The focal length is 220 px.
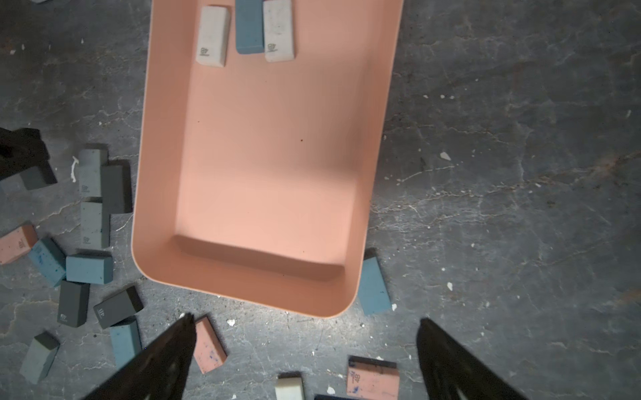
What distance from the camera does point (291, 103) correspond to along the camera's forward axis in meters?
0.205

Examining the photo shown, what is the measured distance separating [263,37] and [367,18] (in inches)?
3.63

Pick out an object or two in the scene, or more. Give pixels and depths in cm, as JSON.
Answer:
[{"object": "storage box", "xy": [270, 156], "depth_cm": 21.0}]

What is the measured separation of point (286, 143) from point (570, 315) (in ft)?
0.917

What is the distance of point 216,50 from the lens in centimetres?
20.3

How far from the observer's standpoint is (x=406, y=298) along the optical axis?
0.204 meters

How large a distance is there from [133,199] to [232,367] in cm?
18.8

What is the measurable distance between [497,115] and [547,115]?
0.123 feet

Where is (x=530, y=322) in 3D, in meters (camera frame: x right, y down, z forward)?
(0.191, 0.098, 0.193)

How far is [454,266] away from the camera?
198 millimetres

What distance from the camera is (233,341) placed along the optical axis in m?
0.225

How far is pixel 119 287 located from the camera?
0.237 m

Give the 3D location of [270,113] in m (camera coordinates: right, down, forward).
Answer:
(-0.036, -0.075, 0.208)

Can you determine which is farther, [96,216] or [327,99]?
[96,216]

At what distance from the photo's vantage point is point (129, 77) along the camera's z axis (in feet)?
0.743

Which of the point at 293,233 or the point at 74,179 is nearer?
the point at 293,233

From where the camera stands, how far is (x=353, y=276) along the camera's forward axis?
180mm
